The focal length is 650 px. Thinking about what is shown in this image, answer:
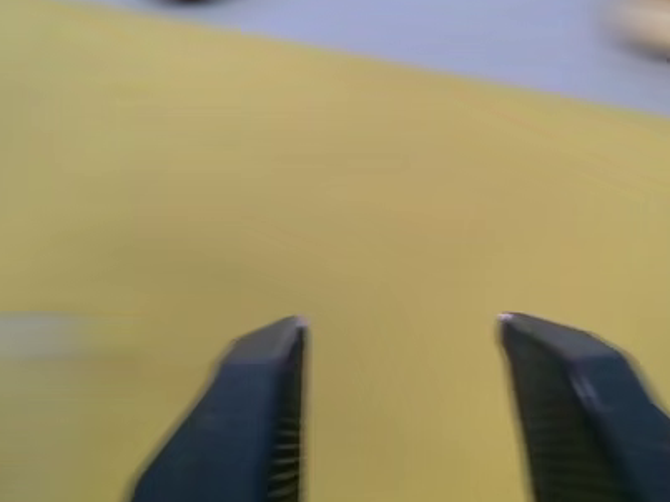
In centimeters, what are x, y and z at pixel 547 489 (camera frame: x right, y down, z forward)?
(2.6, 2.9, 7.7)

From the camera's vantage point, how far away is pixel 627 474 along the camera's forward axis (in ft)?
0.193

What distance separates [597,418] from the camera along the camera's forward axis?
0.064 metres

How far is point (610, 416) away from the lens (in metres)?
0.064

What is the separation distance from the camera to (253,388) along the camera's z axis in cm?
7.0

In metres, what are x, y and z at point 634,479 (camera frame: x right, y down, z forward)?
(0.028, 0.021, 0.058)

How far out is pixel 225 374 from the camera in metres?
0.073

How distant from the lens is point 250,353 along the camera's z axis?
0.257 feet

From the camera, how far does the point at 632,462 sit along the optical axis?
60 millimetres

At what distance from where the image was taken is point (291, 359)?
0.079m

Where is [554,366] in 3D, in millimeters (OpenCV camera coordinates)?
(26, 14, 75)

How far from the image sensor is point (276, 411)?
68 mm
